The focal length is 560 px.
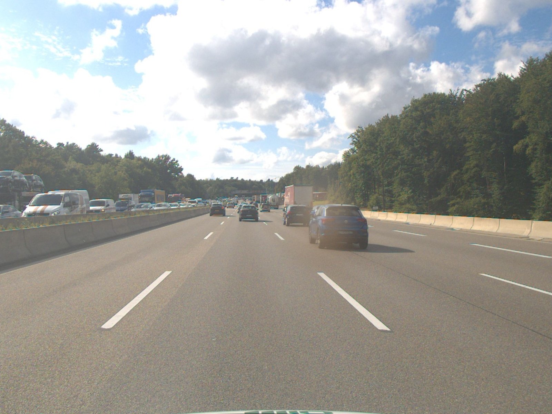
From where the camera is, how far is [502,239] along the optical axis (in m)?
25.4

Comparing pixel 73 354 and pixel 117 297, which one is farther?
pixel 117 297

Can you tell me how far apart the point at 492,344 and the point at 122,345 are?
13.5ft

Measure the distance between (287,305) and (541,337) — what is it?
3.55m

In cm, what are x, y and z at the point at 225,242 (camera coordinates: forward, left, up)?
(2268, 209, -139)

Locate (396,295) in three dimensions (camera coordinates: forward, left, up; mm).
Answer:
(9769, -2086, -1459)

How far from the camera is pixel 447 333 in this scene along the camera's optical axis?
6842mm

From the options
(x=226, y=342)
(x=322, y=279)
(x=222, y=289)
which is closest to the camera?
(x=226, y=342)

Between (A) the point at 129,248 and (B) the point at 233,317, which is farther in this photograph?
(A) the point at 129,248

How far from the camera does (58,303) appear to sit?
862cm

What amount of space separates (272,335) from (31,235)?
1157cm

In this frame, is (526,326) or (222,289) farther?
(222,289)

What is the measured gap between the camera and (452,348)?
6.08 m

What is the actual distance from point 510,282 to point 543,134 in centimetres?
6844

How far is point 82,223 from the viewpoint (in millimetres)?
20971

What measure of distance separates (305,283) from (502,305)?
3.70 m

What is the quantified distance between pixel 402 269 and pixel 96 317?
785 centimetres

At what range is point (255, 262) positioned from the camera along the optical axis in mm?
15006

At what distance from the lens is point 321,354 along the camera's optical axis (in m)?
5.86

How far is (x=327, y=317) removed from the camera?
302 inches

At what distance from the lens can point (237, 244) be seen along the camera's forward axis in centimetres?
2164

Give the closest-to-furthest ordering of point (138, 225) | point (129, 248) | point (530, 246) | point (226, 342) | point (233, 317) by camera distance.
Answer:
1. point (226, 342)
2. point (233, 317)
3. point (129, 248)
4. point (530, 246)
5. point (138, 225)

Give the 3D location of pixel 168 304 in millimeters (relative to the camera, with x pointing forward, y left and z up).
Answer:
(8566, 1658, -1430)
